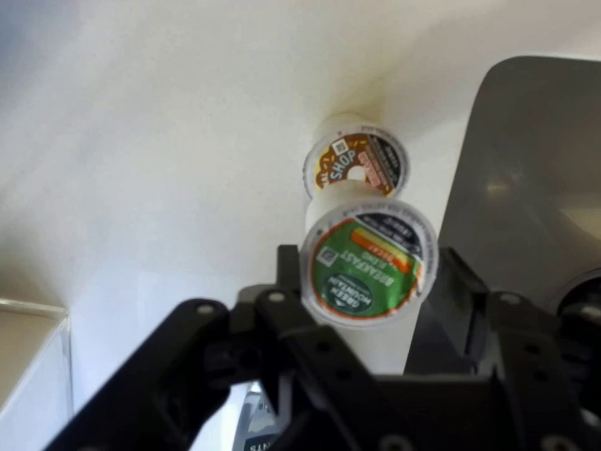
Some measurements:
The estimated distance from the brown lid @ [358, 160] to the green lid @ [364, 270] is 2.5 inches.
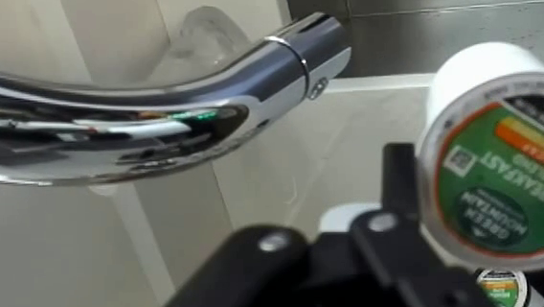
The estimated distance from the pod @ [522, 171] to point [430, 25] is 21.3 inches.
